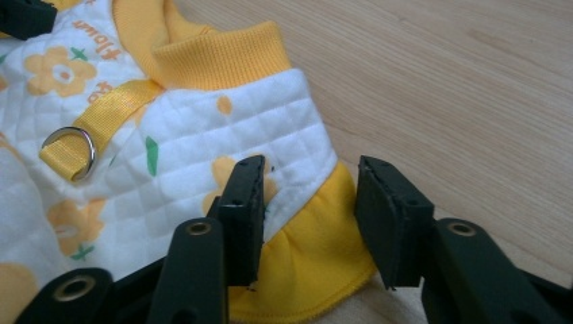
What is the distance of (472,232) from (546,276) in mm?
59

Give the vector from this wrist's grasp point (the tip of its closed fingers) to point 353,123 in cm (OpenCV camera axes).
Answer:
(2.2, -2.4, 2.0)

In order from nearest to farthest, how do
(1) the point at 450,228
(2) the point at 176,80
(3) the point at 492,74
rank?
(1) the point at 450,228 → (2) the point at 176,80 → (3) the point at 492,74

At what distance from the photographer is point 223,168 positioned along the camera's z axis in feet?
0.306

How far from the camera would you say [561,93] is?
0.133 m

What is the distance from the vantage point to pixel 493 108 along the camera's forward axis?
0.431 feet

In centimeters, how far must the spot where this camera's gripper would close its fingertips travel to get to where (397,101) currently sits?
6.0

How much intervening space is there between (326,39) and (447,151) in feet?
0.283

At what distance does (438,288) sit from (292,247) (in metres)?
0.037

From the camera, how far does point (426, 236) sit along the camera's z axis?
0.226 feet

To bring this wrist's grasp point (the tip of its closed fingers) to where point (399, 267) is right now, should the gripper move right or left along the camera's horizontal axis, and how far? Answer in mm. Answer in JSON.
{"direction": "right", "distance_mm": 19}

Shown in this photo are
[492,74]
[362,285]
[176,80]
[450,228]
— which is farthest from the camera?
[492,74]

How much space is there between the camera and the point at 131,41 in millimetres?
142

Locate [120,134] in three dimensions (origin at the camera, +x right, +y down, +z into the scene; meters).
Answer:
(-0.057, -0.009, 0.100)

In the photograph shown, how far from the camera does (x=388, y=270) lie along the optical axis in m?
0.073

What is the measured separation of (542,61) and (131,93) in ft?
0.616

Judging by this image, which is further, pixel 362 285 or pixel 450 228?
pixel 362 285

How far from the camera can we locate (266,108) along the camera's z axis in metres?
0.097

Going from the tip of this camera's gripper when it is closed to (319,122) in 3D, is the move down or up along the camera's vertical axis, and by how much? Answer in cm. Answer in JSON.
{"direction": "up", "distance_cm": 2.0}

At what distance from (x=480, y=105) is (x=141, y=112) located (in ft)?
0.468

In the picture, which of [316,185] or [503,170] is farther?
[503,170]

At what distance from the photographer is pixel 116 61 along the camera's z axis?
135mm

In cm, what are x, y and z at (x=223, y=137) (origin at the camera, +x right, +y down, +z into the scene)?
(-2.0, -0.8, 9.6)

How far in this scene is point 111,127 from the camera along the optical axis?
4.00 inches

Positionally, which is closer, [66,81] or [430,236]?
[430,236]

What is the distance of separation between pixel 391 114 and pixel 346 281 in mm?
81

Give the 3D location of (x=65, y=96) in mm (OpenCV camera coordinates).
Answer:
(-85, -25, 112)
